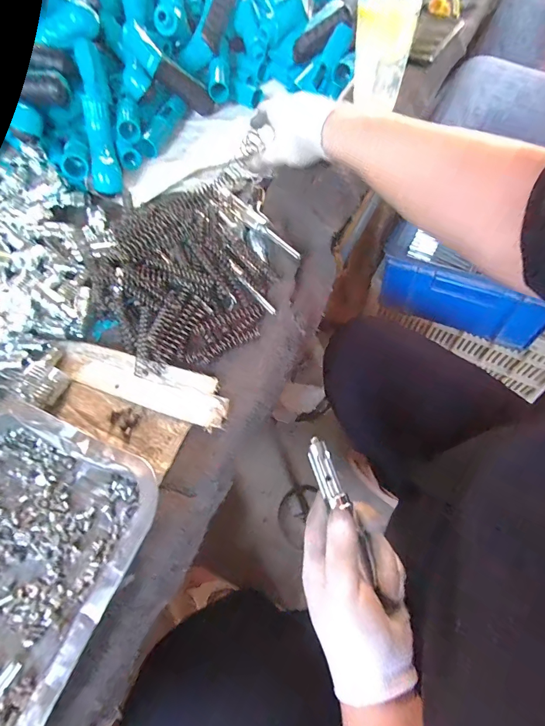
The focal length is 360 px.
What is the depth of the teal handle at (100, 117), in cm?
48.6
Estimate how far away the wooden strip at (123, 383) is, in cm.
33.5
